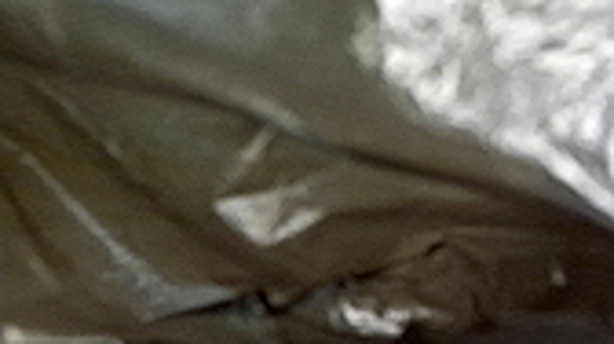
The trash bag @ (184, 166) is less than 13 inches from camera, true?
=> yep
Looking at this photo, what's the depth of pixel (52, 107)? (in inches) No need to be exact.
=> 6 inches
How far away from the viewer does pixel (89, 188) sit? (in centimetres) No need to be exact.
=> 16 centimetres
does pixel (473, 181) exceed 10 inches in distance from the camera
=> nope
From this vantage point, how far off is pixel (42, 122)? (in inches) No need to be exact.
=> 6 inches
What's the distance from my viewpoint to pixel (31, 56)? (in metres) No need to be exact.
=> 0.16 metres
